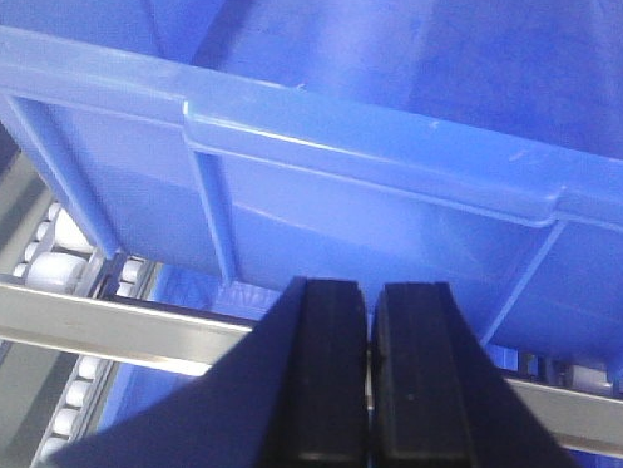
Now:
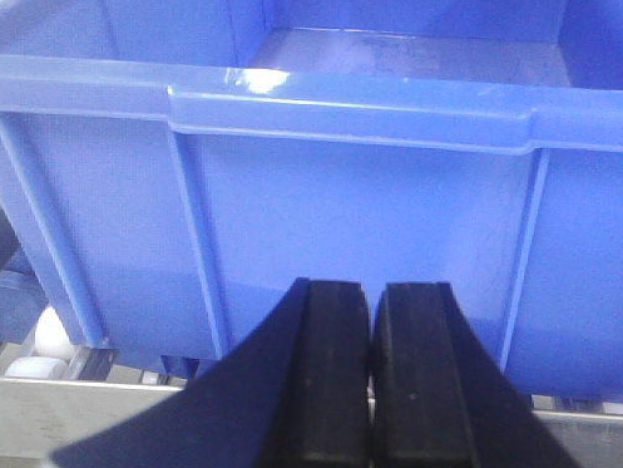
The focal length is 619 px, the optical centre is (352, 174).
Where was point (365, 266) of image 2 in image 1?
[371, 250]
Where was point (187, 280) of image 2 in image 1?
[200, 228]
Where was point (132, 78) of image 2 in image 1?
[147, 86]
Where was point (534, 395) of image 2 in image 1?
[512, 353]
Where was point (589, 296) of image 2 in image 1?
[581, 305]
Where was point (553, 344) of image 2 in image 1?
[538, 327]
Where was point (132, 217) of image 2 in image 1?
[147, 177]
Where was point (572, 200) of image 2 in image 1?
[583, 244]
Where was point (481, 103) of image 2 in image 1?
[509, 172]
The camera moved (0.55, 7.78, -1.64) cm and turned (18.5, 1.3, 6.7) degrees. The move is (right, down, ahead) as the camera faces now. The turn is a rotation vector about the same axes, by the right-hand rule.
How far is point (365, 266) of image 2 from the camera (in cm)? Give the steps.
Match in image 1: (371, 250)
Lens distortion: small
Without the rotation = (371, 250) rotated by (-18.5, -1.3, -6.7) degrees = (380, 466)
Parallax in y = 466 - 266 = 200 px
Pixels from centre = 466 - 174 = 292 px
Depth = (focal length · move down - pixels from centre · move ahead) / parallax = (619 · 7.78 - 292 · (-1.64)) / 200 = (4815.82 - (-478.88)) / 200 = 5294.7 / 200 = 26.5 cm
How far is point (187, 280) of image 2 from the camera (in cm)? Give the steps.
Match in image 1: (200, 228)
Lens distortion: small
Without the rotation = (200, 228) rotated by (-18.5, -1.3, -6.7) degrees = (191, 464)
Parallax in y = 464 - 280 = 184 px
Pixels from centre = 464 - 174 = 290 px
Depth = (focal length · move down - pixels from centre · move ahead) / parallax = (619 · 7.78 - 290 · (-1.64)) / 184 = (4815.82 - (-475.6)) / 184 = 5291.42 / 184 = 28.8 cm
